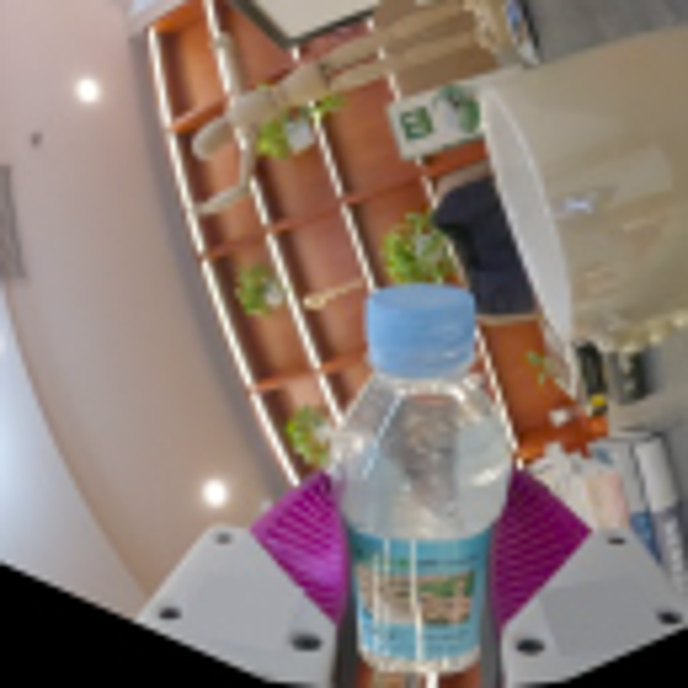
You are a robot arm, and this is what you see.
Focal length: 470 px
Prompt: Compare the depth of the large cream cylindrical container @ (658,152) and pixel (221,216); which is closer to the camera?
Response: The large cream cylindrical container @ (658,152)

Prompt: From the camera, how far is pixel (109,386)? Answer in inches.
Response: 74.9 in

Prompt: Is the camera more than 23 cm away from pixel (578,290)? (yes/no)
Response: No

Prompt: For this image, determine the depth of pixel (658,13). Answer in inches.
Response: 4.4 in

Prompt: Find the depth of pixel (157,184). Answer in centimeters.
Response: 252.2 cm

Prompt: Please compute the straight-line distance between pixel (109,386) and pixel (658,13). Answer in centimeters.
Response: 217.1 cm

